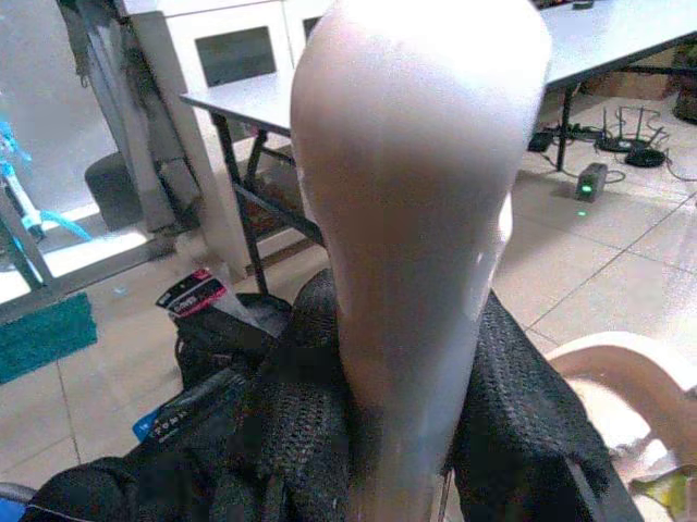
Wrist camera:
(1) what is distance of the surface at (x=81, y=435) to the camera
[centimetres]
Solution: 106.9cm
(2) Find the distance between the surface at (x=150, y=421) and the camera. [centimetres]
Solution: 78.1cm
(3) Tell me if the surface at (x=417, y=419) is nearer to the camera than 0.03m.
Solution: no
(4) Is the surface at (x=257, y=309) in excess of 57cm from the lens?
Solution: yes
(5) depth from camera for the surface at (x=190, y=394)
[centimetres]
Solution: 80.4cm
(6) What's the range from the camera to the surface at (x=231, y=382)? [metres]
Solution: 0.833m
